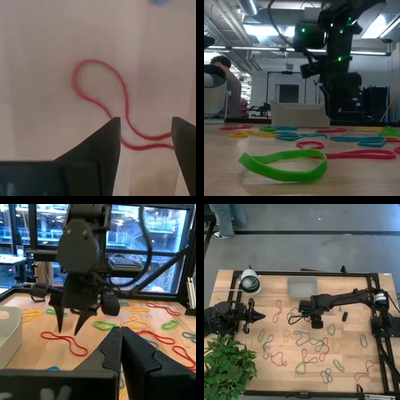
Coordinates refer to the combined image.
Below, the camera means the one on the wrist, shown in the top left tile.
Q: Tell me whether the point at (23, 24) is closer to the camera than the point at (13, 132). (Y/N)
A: Y
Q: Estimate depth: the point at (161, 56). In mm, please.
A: That's 128 mm.
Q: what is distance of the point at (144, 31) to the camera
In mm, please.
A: I'd say 122 mm.
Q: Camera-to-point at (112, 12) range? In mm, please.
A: About 118 mm from the camera.
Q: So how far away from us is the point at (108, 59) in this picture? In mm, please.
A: 127 mm or so.
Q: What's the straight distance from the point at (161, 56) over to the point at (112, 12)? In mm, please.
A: Estimated: 47 mm.
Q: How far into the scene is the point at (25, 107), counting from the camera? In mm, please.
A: 134 mm or so.
